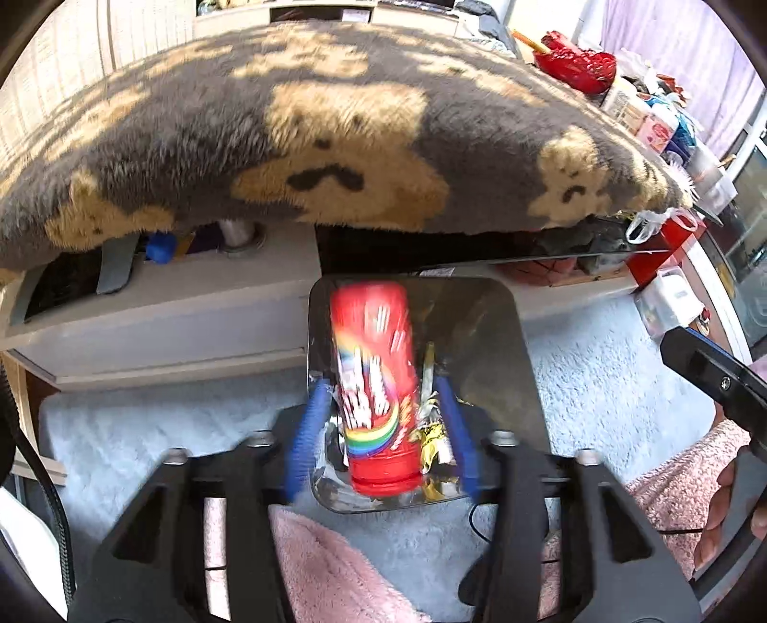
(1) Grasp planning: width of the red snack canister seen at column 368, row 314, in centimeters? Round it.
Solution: 3 cm.
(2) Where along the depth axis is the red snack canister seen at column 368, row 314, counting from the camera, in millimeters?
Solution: 115 mm.
